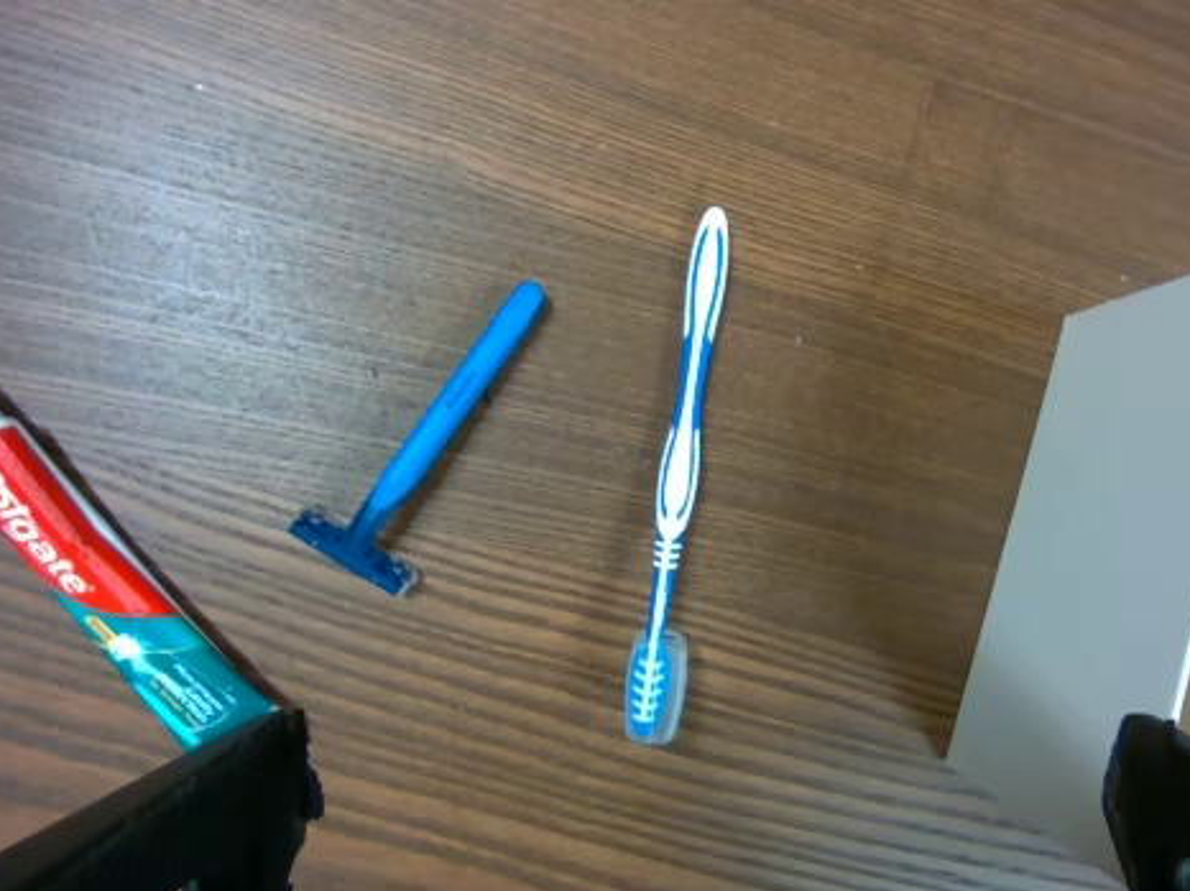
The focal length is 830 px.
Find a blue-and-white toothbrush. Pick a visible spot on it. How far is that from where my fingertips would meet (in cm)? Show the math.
Where the fingertips would meet: at (704, 755), depth ~ 9.5 cm
Blue-and-white toothbrush: at (657, 665), depth ~ 27.3 cm
Forward = object depth - fingertip depth = 27.3 - 9.5 = 17.8 cm
Right of the fingertips ~ -1.7 cm
Down from the fingertips ~ 3.3 cm
Distance = sqrt(forward**2 + right**2 + down**2) = sqrt(17.8**2 + (-1.7)**2 + 3.3**2) = 18.2 cm
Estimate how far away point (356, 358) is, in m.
0.278
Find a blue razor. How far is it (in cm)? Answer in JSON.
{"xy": [346, 545], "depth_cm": 26.4}
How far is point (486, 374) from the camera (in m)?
0.273
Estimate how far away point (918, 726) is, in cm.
31.2
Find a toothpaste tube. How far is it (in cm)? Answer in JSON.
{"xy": [169, 662], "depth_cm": 25.1}
